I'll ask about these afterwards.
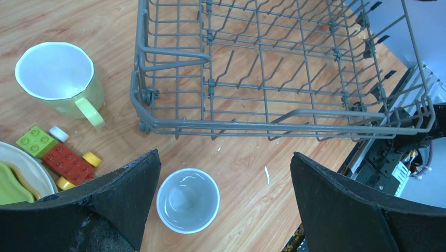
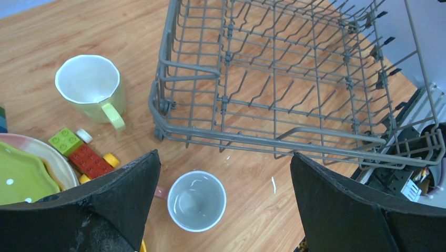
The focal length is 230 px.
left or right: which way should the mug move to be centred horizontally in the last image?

right

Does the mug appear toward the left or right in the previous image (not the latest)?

left

